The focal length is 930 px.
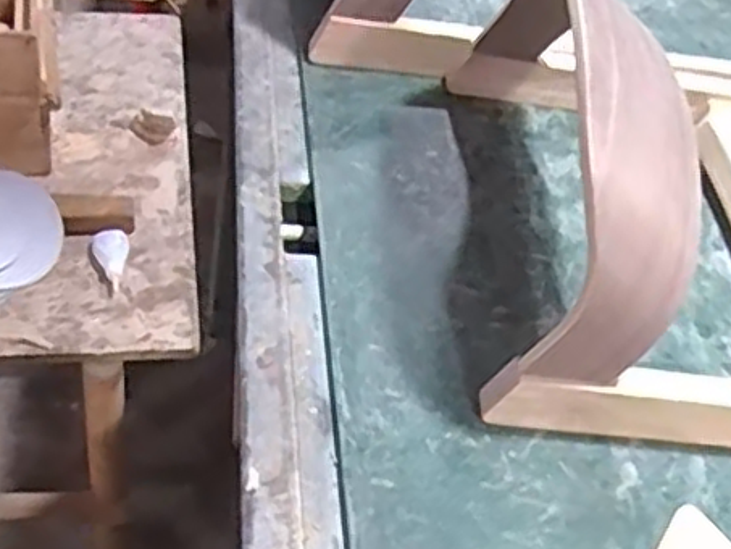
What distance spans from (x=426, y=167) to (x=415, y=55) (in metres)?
0.188

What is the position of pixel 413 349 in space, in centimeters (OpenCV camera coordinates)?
(4.4, 7.0, 85.9)

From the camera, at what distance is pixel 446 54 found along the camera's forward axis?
1163 mm

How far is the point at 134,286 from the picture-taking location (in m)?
0.884

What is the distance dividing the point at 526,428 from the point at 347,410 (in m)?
0.159

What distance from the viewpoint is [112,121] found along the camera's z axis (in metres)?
1.041

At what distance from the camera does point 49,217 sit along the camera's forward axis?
34.82 inches

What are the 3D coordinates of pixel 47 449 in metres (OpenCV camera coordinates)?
(-0.505, 0.278, 1.440)

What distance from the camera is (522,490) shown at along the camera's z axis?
778mm

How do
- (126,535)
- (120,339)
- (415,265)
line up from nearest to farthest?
1. (120,339)
2. (415,265)
3. (126,535)

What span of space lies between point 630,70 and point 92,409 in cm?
63.3

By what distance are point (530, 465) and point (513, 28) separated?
1.777 feet

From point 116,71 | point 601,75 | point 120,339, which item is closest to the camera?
point 601,75

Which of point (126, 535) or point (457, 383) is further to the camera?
point (126, 535)

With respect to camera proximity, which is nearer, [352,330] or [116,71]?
[352,330]

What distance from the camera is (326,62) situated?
3.749 feet

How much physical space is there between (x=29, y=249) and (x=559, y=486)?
529 mm

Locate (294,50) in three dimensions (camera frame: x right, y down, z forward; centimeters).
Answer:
(-9.0, -27.9, 116.9)

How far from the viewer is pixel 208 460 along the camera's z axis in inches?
56.59

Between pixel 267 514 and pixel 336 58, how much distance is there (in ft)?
2.040

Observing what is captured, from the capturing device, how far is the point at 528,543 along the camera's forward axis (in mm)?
744

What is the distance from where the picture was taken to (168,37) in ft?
3.745

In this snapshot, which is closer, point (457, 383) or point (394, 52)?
point (457, 383)
